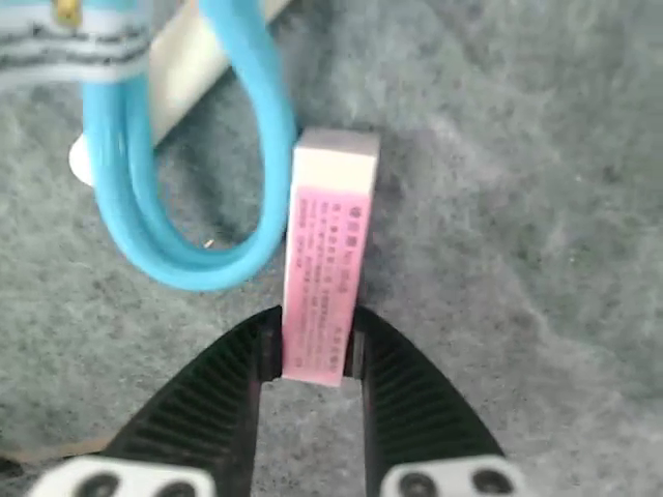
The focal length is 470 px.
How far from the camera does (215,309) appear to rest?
12.5 centimetres

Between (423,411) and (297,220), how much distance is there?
0.045 metres

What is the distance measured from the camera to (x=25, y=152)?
106mm

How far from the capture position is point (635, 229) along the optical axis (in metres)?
0.106

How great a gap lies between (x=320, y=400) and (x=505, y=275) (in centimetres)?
6.5

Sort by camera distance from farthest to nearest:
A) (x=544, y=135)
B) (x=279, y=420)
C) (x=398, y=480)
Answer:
(x=279, y=420) > (x=544, y=135) > (x=398, y=480)

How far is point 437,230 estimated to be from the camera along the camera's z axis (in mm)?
109

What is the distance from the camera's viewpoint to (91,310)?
0.128m

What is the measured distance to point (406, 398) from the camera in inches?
3.69

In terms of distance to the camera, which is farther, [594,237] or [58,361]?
[58,361]

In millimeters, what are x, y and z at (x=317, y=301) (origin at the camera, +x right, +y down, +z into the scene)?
(-5, 12, 105)

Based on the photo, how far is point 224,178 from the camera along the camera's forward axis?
0.106 m

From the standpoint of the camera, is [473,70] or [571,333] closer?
[473,70]

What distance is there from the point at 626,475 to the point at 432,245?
0.340 ft

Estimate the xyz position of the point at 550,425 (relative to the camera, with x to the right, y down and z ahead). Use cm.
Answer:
(6.1, 5.1, 13.6)

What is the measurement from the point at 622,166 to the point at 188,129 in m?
0.093

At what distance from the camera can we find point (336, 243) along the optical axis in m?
0.095

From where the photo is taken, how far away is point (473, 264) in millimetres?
113

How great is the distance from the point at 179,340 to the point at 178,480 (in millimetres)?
64

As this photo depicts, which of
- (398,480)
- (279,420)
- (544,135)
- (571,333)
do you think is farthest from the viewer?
(279,420)

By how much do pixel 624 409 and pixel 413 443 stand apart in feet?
0.273

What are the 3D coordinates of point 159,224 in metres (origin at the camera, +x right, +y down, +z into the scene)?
(-0.039, -0.005, 0.100)
